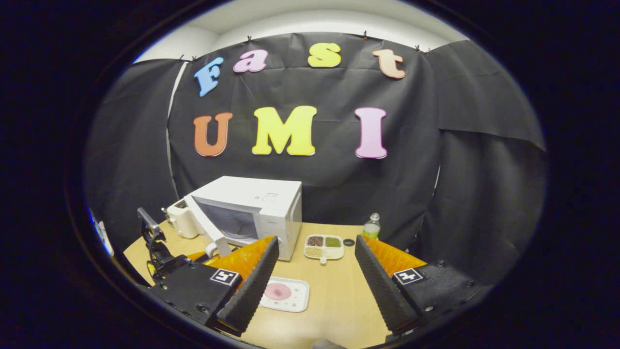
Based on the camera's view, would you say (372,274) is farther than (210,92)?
No

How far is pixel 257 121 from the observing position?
2.609 ft

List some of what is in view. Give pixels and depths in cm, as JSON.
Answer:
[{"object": "microwave", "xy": [271, 203], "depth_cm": 49.2}]

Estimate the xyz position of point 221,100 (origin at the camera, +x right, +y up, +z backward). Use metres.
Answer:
(-0.573, 0.557, -0.731)

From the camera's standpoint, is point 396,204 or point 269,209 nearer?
point 269,209

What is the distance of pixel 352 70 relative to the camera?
0.675 m

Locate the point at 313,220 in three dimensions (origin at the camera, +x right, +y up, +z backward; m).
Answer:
(0.009, -0.306, -0.946)

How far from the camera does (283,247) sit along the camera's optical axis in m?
0.476

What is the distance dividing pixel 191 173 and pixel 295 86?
987mm

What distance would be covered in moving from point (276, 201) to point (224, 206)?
19.6 cm

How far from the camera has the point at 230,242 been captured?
555 millimetres

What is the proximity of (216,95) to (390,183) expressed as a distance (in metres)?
1.254

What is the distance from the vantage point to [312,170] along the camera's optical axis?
34.16 inches

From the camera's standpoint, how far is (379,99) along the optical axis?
698 mm

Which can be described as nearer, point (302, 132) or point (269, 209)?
point (269, 209)

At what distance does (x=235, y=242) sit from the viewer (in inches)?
21.64

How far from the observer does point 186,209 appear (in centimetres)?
51.0

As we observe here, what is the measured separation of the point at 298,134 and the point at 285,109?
192mm
